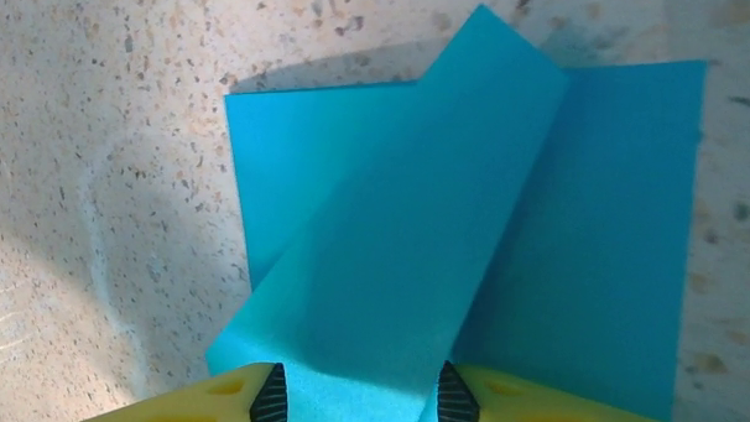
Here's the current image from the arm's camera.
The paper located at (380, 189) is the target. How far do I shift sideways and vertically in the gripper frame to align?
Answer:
right 0.3cm, up 3.5cm
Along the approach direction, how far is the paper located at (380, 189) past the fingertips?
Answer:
1.3cm
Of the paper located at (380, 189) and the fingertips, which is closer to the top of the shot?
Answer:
the paper located at (380, 189)
